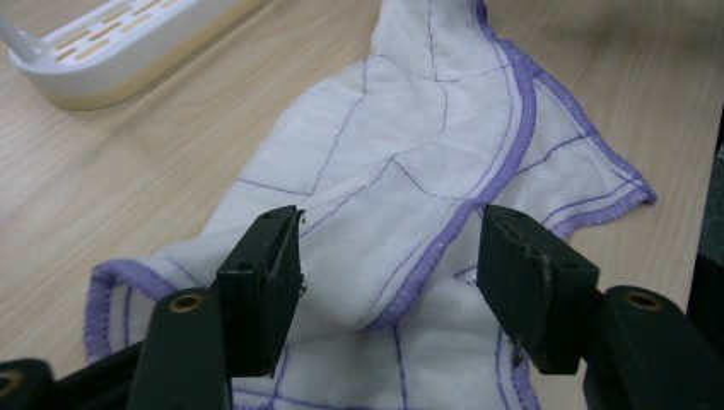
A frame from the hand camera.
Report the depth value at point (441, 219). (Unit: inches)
5.8 inches

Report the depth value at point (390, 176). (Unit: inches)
6.4 inches

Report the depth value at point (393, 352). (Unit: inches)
5.1 inches

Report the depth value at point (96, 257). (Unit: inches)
6.1 inches

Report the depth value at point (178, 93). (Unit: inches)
8.3 inches

